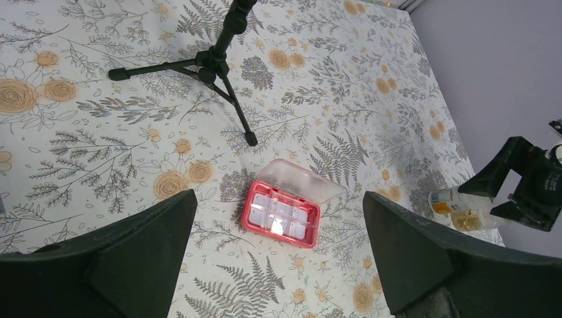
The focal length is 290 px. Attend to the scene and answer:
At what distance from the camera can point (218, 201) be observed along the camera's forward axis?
14.43 inches

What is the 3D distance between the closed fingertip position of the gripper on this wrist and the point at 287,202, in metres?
0.263

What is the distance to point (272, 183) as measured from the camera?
412 millimetres

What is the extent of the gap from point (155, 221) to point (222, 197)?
271 mm

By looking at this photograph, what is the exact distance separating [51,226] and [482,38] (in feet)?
2.989

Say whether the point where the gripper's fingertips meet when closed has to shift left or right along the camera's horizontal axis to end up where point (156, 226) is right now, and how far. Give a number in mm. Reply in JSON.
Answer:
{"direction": "left", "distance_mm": 44}

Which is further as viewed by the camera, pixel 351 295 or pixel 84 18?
pixel 351 295

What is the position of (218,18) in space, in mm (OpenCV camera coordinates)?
(-103, -231, 454)

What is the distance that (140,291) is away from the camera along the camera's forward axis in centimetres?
9.3

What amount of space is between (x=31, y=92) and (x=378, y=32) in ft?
2.233

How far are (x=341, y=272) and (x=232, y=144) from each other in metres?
0.252

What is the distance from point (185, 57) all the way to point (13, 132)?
215 millimetres

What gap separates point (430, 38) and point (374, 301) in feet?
2.363

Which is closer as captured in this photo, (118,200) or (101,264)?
(101,264)

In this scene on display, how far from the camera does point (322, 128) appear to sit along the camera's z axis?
49.8 centimetres

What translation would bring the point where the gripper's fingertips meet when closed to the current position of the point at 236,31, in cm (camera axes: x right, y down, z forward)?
(-4.3, -14.6, 12.8)

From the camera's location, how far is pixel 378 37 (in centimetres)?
68.3

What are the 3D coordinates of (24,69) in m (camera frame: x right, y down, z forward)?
(-0.276, -0.098, 0.302)

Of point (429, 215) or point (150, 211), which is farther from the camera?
point (429, 215)

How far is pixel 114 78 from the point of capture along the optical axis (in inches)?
13.46

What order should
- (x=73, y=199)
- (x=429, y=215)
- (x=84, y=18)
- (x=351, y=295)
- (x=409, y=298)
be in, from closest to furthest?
(x=409, y=298) → (x=73, y=199) → (x=84, y=18) → (x=351, y=295) → (x=429, y=215)

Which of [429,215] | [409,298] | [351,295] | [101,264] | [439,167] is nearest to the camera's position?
[101,264]

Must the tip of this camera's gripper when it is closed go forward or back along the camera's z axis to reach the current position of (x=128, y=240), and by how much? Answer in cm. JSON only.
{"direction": "back", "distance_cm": 6.5}

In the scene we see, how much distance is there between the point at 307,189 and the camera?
0.416 m

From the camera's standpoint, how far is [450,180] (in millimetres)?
655

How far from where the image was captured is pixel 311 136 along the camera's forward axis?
479mm

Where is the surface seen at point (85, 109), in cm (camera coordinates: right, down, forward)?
(-22.3, -5.9, 32.0)
